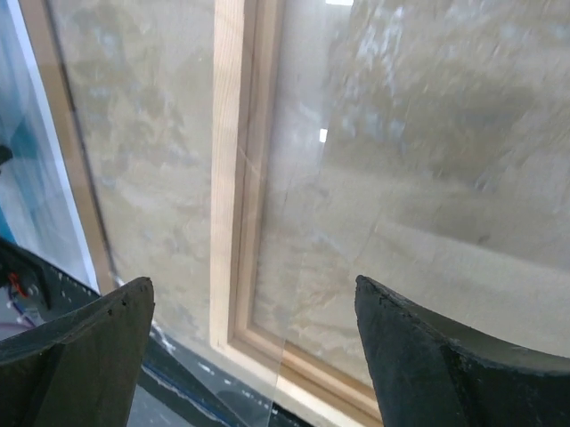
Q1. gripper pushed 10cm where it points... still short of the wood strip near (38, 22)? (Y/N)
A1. Y

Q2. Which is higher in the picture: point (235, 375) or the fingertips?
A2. The fingertips

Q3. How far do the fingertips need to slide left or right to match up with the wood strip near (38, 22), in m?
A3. Left: 0.138m

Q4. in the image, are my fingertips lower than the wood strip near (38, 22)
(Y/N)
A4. Y

